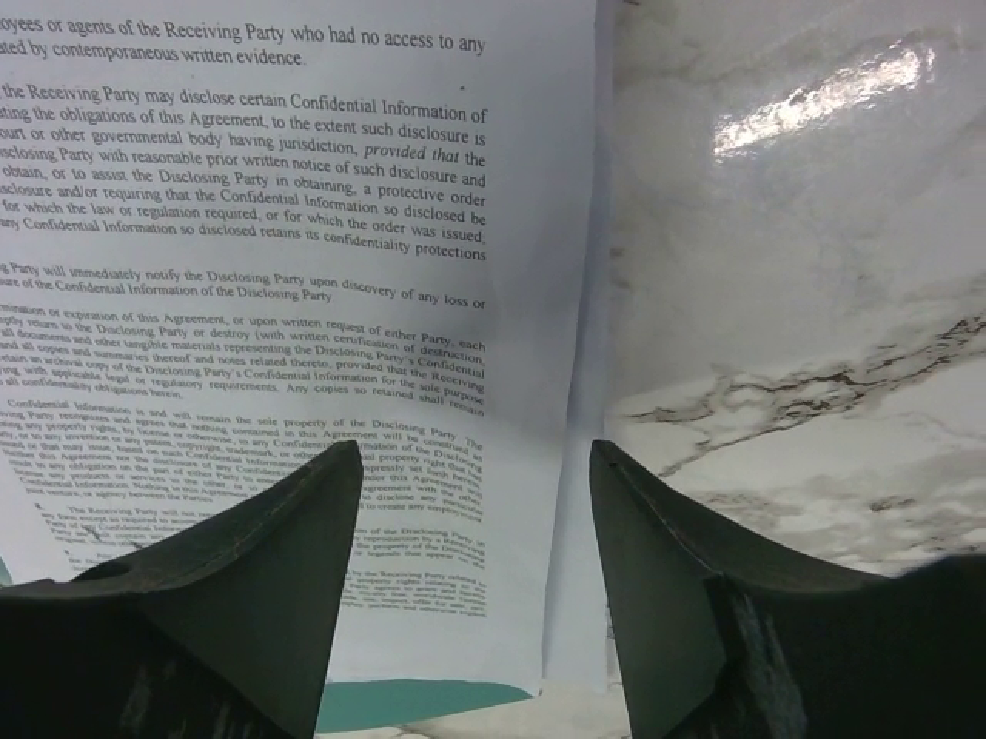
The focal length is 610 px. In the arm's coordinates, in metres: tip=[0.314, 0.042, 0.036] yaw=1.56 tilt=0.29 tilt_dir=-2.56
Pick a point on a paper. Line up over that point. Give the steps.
Paper: pixel (293, 224)
Spot straight below the gripper: (487, 398)
Offset right in the picture ≈ -0.046 m
Offset up in the picture ≈ 0.049 m
Picture right, in the arm's axes = (cos(yaw), sin(yaw)) = (cos(1.56), sin(1.56)) = (0.011, 1.000)
Picture up, in the arm's axes = (-sin(yaw), cos(yaw)) = (-1.000, 0.011)
Move = offset right * picture right + offset up * picture up = -0.046 * (0.011, 1.000) + 0.049 * (-1.000, 0.011) = (-0.050, -0.045) m
Target = tip + move = (0.314, 0.042) + (-0.050, -0.045) = (0.264, -0.003) m
Length of the move = sqrt((-0.050)^2 + (-0.045)^2) = 0.067 m
Already lined up (within 0.02 m)? 0.067 >= 0.02, so no
